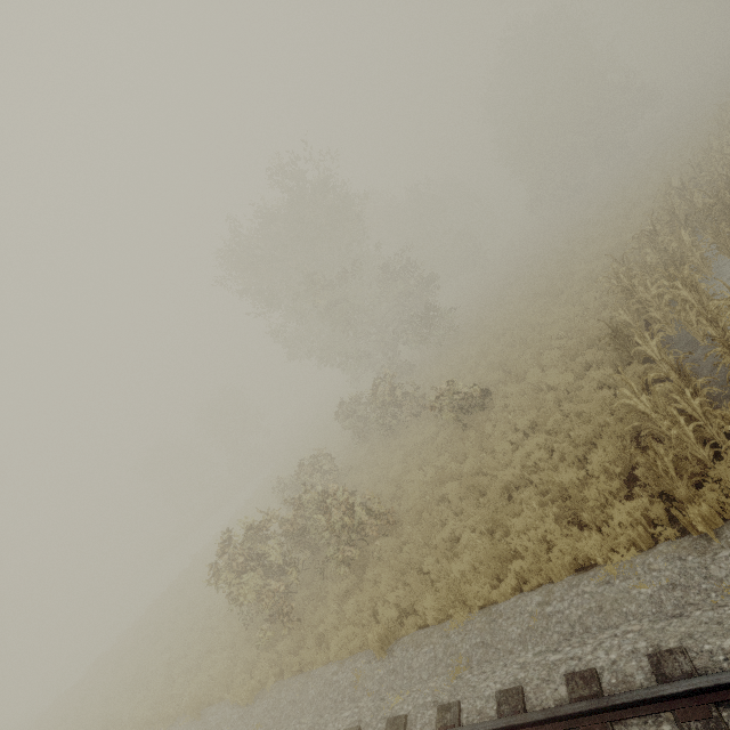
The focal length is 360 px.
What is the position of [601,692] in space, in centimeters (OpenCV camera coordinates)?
(280, 387, 431)

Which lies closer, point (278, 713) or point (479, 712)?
point (479, 712)

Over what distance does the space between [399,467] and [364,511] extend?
12.7 ft

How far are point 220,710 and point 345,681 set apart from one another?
16.8ft

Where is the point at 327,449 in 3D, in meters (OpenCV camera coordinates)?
(-2.67, 6.12, 26.28)

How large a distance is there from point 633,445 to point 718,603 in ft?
11.8

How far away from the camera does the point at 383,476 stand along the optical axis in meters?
15.8

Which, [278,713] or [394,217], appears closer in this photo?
[278,713]

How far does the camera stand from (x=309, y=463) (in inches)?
734

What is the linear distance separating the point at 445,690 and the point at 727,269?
44.0 ft

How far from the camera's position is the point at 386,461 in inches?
615

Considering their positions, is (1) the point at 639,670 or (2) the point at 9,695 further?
(2) the point at 9,695

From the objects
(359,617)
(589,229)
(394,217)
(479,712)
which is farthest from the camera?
(394,217)

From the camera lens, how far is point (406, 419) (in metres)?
17.9

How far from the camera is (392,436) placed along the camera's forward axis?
61.4 feet

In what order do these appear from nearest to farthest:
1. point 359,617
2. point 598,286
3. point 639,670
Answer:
point 639,670, point 359,617, point 598,286

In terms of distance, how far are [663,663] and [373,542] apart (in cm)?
816

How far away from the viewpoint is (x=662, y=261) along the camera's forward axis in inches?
484
